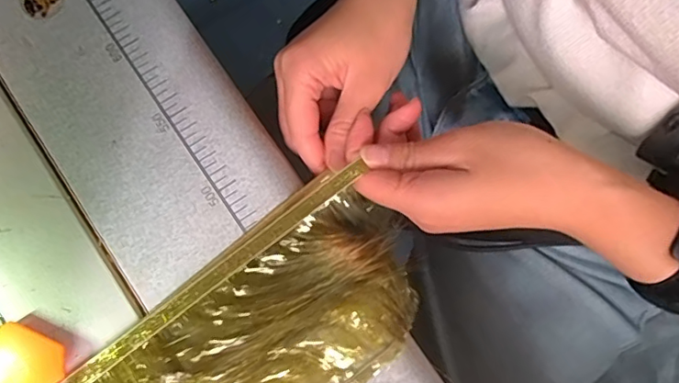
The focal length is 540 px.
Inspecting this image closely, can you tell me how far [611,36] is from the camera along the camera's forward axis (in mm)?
289

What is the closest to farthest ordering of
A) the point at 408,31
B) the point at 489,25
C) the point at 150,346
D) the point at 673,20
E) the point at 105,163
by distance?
1. the point at 673,20
2. the point at 150,346
3. the point at 105,163
4. the point at 408,31
5. the point at 489,25

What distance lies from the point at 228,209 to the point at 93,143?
0.273ft

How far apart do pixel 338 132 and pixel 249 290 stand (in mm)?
102

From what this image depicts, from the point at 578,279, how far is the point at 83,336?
0.363m

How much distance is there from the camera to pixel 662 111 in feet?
1.029

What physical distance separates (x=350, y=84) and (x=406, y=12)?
1.99 inches

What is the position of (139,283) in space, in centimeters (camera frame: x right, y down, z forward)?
(-10.5, 4.8, 27.0)

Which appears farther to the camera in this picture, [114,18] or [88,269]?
[114,18]

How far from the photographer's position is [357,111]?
0.307 meters

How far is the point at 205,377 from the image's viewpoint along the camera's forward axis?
25.4 cm

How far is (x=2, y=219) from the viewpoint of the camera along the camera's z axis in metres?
0.270

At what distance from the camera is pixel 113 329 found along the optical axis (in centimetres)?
26.4

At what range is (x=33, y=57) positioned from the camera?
0.295 meters

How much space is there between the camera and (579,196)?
0.271 meters

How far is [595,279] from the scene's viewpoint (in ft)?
1.478

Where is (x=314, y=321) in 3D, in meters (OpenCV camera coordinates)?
(-0.013, 0.066, 0.272)

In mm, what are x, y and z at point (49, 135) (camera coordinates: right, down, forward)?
(-159, -31, 284)

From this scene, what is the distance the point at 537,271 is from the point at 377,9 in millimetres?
258

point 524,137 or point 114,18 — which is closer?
point 524,137

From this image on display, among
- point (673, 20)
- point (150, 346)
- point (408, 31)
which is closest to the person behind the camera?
point (673, 20)

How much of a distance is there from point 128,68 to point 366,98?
0.441 feet

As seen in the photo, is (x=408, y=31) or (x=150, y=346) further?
(x=408, y=31)
